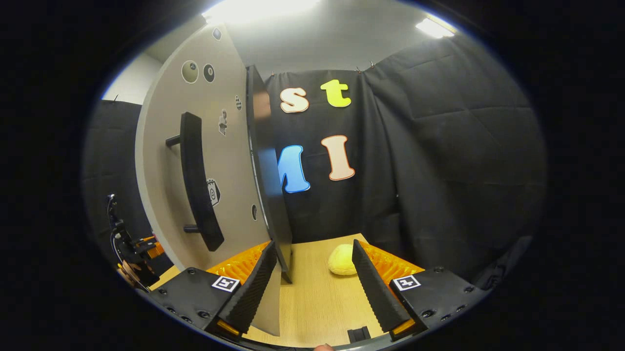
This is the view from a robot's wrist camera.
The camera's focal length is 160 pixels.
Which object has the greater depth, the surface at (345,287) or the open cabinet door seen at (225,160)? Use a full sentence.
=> Depth comparison of the surface at (345,287) and the open cabinet door seen at (225,160): the farther is the surface at (345,287).
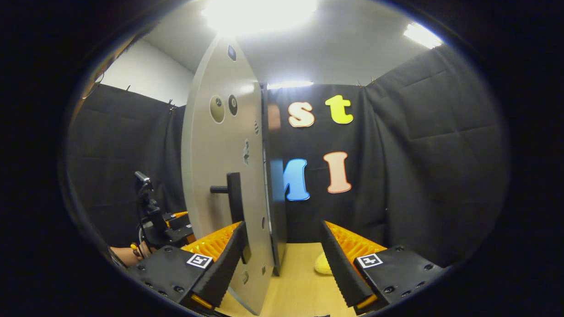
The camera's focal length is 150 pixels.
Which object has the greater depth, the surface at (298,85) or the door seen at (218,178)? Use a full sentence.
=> Depth comparison of the surface at (298,85) and the door seen at (218,178): the farther is the surface at (298,85).
